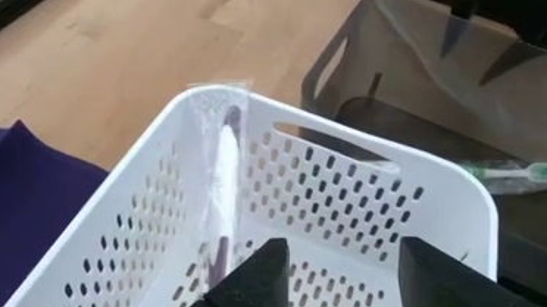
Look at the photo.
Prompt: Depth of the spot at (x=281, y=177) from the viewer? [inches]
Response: 9.6 in.

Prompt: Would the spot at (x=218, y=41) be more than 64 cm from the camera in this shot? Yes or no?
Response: No.

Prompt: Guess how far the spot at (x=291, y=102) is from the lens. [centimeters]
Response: 35.3 cm.

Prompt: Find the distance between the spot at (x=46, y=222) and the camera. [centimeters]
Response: 25.8 cm.

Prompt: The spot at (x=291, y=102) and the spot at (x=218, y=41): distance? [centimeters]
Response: 8.5 cm.

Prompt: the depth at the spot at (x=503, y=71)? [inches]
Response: 12.0 in.

